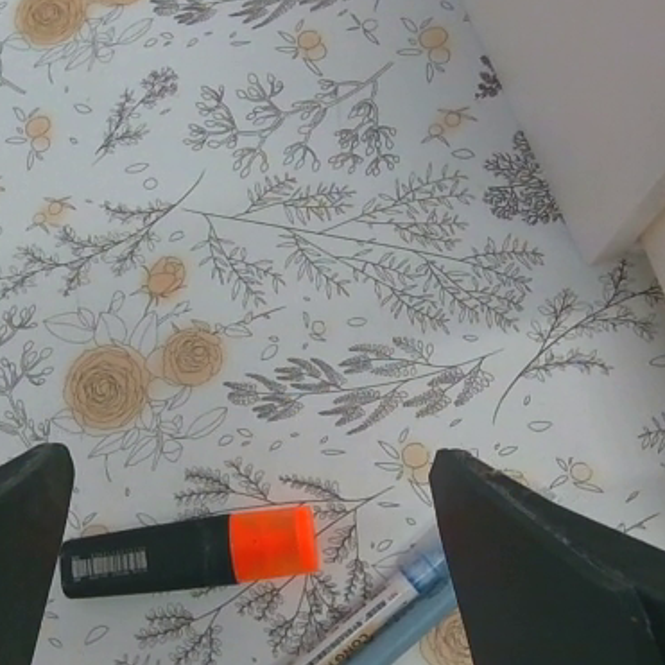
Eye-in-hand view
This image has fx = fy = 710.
Question: How wide must the gripper open to fit around the orange cap?
(1) 0.6 inches
(2) 0.1 inches
(3) 1.3 inches
(4) 0.3 inches
Answer: 3

Question: From the camera, how far is the orange cap?
(1) 3.6 inches
(2) 2.1 inches
(3) 10.7 inches
(4) 6.2 inches
Answer: 3

